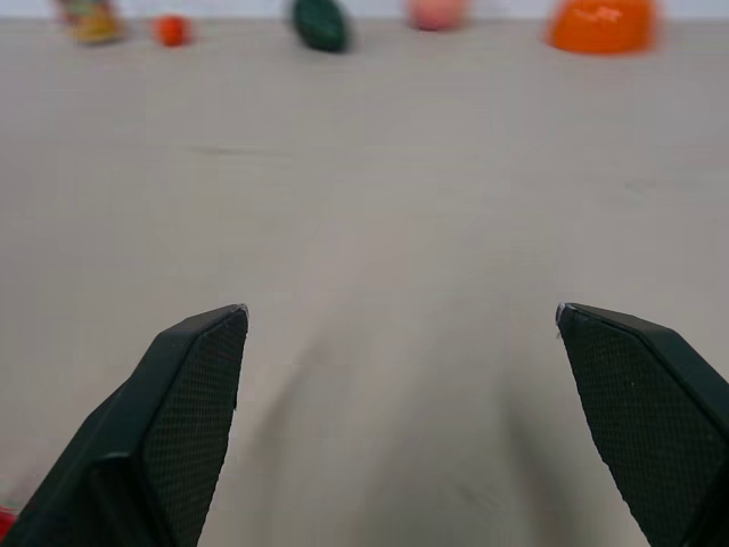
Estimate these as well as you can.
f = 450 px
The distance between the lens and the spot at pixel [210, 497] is 8 cm.
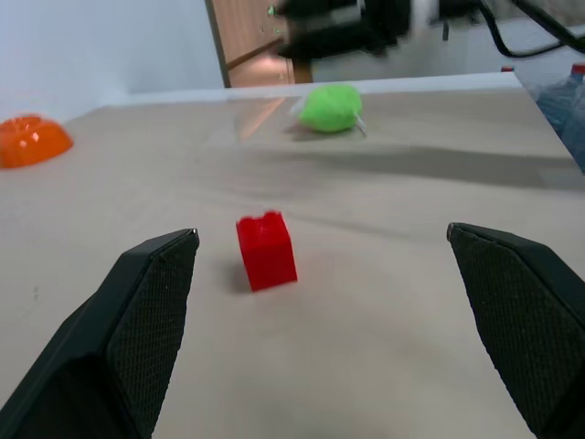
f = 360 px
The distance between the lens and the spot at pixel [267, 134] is 48 cm.
